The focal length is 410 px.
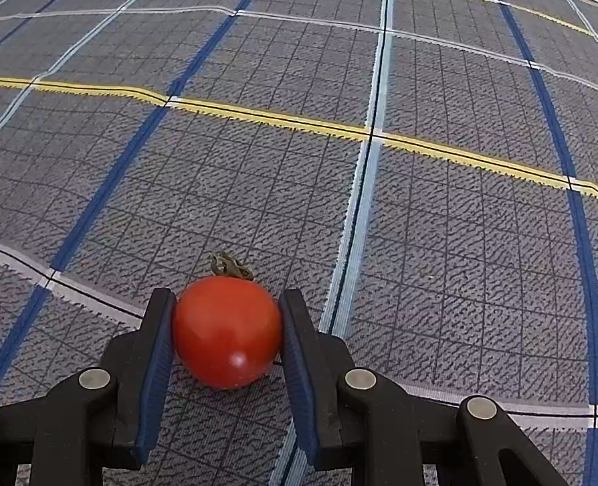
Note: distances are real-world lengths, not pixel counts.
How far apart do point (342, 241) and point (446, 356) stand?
0.182ft

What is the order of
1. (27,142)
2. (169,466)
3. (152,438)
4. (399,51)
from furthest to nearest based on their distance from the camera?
(399,51) > (27,142) > (169,466) > (152,438)

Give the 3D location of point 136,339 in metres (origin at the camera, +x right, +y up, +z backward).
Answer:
(-0.038, -0.024, -0.092)

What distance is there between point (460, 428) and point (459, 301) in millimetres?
68

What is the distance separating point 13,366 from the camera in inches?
4.51

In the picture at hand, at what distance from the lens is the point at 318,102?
195 mm

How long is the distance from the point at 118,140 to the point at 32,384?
11.9 centimetres

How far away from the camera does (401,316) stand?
5.28 inches

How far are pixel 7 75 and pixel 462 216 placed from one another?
0.972ft

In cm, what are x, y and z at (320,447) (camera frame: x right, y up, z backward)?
(0.5, -3.8, -7.1)

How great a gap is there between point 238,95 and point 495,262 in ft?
0.472

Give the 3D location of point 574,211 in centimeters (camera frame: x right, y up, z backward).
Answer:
(12.9, 1.0, -16.0)

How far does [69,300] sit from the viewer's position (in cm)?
13.1

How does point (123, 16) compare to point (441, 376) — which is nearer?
point (441, 376)

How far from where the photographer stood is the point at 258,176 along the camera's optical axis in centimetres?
16.7

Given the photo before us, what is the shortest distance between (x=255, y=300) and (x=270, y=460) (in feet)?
0.157

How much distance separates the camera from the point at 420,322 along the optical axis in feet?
0.435

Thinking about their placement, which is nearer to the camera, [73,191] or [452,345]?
[452,345]

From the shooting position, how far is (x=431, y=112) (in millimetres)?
193

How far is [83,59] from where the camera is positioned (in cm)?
22.5

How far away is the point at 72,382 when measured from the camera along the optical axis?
0.237ft

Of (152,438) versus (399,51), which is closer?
(152,438)

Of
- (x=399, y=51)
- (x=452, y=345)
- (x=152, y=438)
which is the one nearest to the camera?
(x=152, y=438)
